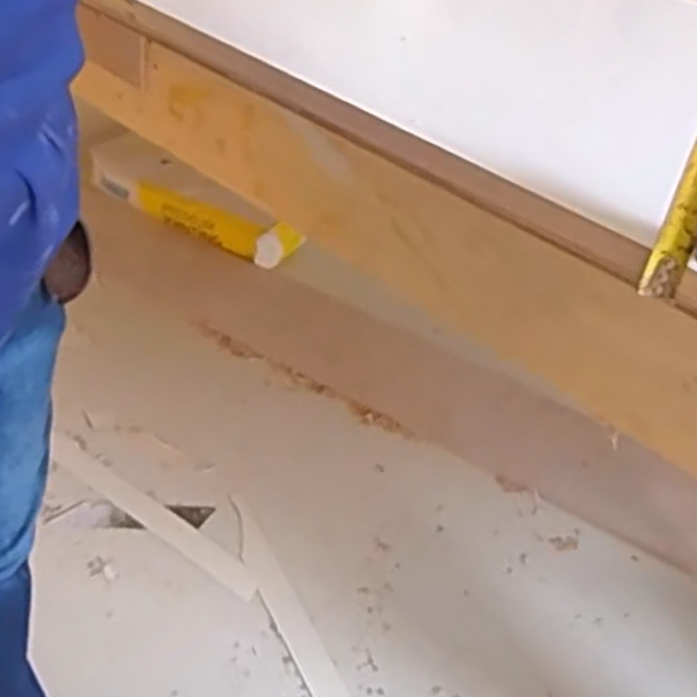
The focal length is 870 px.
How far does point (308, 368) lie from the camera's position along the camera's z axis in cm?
152.8

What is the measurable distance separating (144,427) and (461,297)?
74.7 centimetres

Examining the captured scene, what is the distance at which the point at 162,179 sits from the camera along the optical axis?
1790 millimetres

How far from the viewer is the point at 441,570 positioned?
1.240 meters

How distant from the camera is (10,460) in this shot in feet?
2.090

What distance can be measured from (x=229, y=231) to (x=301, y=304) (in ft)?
0.744

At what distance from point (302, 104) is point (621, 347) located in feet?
1.036

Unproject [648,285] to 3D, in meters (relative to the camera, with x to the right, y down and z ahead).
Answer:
(0.150, -0.033, 0.436)

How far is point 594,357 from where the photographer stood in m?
0.706

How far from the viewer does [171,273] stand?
168.0cm

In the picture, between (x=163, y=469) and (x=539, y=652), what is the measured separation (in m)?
0.589

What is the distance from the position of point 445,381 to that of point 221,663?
636mm

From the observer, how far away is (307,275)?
1.733 metres

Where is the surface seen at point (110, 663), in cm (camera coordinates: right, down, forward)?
(-28.8, 37.6, 107.2)

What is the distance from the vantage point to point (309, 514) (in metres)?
1.286

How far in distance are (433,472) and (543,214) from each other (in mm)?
942

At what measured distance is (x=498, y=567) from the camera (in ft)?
4.118

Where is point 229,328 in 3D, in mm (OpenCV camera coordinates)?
(-218, -40, 1583)
